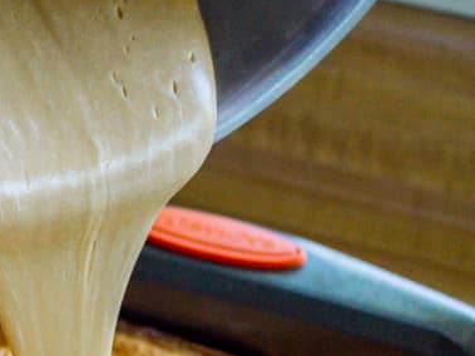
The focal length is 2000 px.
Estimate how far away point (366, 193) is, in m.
0.98
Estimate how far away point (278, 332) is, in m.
0.84
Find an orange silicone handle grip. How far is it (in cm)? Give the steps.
Position in the image: (224, 240)
Edge pixels: (153, 225), (305, 258)
Size in pixels = sqrt((305 - 153)^2 + (258 - 225)^2) = 156 px
Actual size ≈ 6.6 cm
Depth = focal length * actual size / size in pixels = 2000 * 6.6 / 156 = 84.6 cm
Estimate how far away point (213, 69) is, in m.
0.69
